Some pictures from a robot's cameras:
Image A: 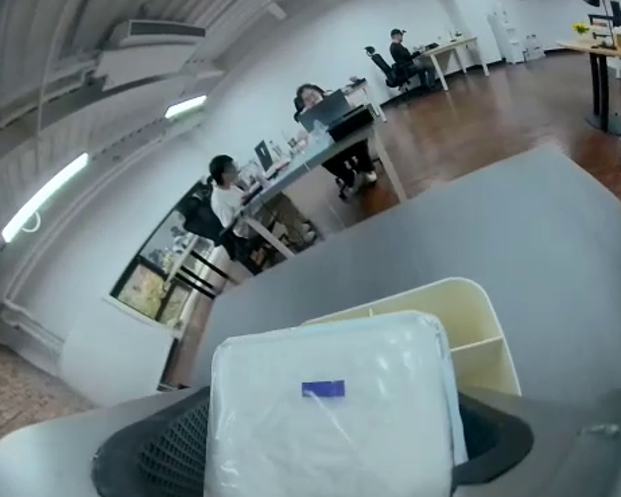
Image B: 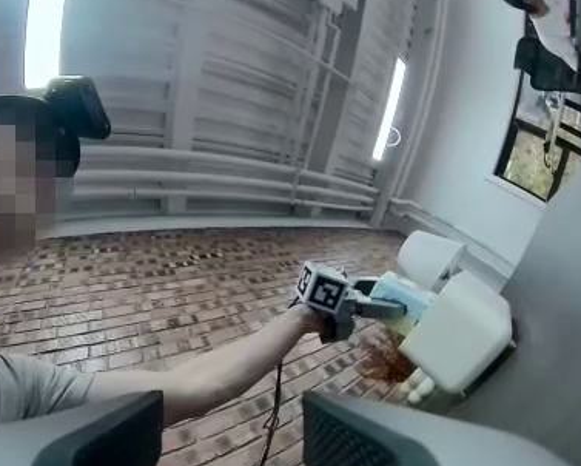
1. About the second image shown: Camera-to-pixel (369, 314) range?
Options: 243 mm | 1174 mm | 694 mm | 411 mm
411 mm
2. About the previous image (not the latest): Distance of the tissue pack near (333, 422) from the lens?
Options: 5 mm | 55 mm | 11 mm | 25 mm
55 mm
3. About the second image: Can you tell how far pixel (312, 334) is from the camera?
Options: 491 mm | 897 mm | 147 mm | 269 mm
897 mm
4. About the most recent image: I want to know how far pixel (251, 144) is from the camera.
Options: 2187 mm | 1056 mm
2187 mm
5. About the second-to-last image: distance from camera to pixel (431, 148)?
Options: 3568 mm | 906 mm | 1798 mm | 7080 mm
1798 mm
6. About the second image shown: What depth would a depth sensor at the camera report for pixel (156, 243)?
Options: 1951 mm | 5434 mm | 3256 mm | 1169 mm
1169 mm
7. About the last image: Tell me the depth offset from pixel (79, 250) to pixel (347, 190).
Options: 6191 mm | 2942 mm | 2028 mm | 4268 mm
2028 mm
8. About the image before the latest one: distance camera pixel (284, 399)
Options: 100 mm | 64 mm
64 mm
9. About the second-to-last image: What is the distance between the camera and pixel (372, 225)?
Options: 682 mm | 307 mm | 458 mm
458 mm
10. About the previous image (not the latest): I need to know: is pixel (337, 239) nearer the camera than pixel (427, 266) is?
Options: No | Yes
No
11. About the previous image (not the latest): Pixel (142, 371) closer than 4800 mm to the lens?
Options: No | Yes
Yes
